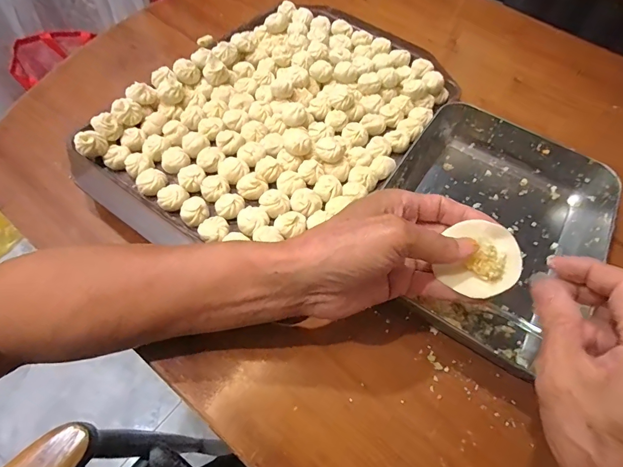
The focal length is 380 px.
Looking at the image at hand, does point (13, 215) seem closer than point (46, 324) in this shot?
No

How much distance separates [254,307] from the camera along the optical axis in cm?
25.2

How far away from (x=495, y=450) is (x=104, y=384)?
106.0 cm

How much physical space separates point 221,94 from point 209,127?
2.11 inches

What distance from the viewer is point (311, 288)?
0.239 m

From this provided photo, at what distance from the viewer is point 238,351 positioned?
0.319 meters

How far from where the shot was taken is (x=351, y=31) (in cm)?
51.3

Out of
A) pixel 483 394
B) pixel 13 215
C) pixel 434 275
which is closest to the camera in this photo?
pixel 434 275

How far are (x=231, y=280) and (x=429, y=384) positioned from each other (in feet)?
0.611

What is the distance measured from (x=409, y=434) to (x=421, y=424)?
0.040 ft

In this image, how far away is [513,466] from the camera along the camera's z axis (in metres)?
0.286

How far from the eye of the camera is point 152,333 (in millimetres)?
266

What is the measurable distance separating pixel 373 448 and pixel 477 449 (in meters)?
0.081

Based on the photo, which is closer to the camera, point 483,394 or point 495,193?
point 483,394

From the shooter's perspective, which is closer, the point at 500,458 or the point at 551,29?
the point at 500,458

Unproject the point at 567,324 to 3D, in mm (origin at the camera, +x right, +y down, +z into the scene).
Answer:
(151, 54, 224)

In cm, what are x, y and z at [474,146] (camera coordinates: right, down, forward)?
(19.3, -10.3, 44.6)

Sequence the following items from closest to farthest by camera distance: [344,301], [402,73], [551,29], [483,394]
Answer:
[344,301], [483,394], [402,73], [551,29]

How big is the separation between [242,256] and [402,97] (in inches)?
12.69

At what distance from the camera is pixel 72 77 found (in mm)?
453

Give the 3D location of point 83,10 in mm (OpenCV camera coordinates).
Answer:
(-781, -766, 1279)

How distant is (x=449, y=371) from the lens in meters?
0.317

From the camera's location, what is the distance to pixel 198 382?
301mm
